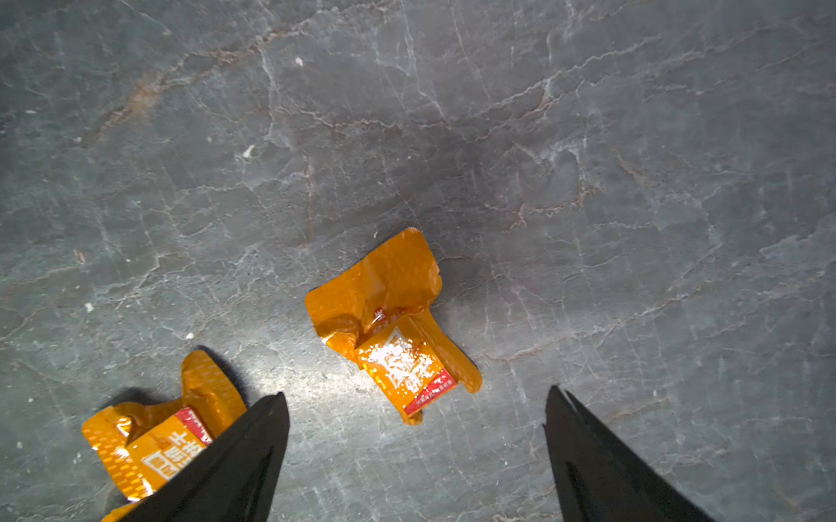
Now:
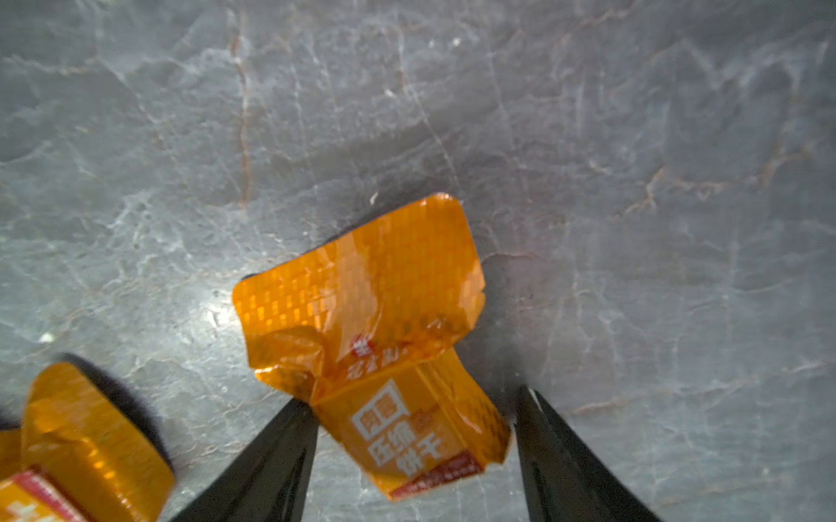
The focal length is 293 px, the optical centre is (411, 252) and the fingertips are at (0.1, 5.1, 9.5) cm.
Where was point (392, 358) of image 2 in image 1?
[396, 318]
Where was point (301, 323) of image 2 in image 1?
[344, 312]
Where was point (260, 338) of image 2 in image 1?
[322, 322]
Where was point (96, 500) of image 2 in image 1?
[218, 431]
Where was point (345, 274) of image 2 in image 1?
[366, 278]
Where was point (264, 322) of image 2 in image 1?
[323, 314]
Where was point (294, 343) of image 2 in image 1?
[341, 322]
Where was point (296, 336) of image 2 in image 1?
[342, 319]
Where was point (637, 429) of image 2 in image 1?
[556, 366]
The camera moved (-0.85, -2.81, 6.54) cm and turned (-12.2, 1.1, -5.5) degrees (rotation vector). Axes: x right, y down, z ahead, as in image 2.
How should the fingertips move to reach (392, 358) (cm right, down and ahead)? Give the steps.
Match in image 1: (396, 318)
Lens distortion: small
With the camera's turn undone = (396, 318) rotated by (12.2, -1.1, 5.5) degrees = (388, 253)
Disparity in y = 253 − 358 = -105 px
Pixels from centre = 253 − 252 = 1 px
Depth = (focal length × move down − pixels from centre × move ahead) ÷ disparity = (293 × (-2.81) − 1 × 6.54) ÷ (-105) = (-823.33 − 6.54) ÷ (-105) = -829.87 ÷ (-105) = 7.9 cm
Right of the camera ≈ -0.5 cm
Down from the camera ≈ 2.7 cm
Offset = (right, down, depth) − fingertips = (-0.5, 2.7, 7.9) − (0.1, 5.1, 9.5) = (-0.6, -2.4, -1.6) cm
If I closed now, would that point be between the fingertips? no
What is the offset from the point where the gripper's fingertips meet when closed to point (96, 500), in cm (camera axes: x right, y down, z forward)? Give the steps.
Match in image 1: (218, 431)
Lens distortion: small
With the camera's turn undone = (218, 431) rotated by (12.2, -1.1, 5.5) degrees = (216, 339)
Disparity in y = 339 − 500 = -161 px
Pixels from centre = 339 − 252 = 87 px
Depth = (focal length × move down − pixels from centre × move ahead) ÷ disparity = (293 × (-2.81) − 87 × 6.54) ÷ (-161) = (-823.33 − 568.98) ÷ (-161) = -1392.31 ÷ (-161) = 8.6 cm
Right of the camera ≈ -9.3 cm
Down from the camera ≈ 6.9 cm
Offset = (right, down, depth) − fingertips = (-9.3, 6.9, 8.6) − (0.1, 5.1, 9.5) = (-9.4, 1.8, -0.9) cm
If I closed now, would that point be between the fingertips? no
